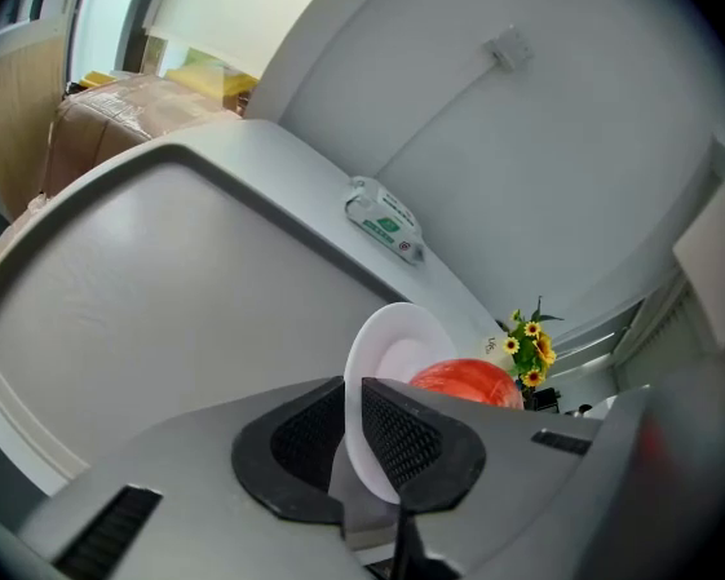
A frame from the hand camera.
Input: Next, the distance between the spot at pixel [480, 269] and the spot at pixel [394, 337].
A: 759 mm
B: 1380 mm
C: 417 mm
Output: A
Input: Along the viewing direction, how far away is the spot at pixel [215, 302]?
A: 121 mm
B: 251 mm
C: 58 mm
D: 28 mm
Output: A
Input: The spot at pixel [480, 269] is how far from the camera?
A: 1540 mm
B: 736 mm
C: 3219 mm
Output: B
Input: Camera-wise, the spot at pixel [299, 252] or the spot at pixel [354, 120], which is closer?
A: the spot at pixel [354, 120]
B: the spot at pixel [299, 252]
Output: B
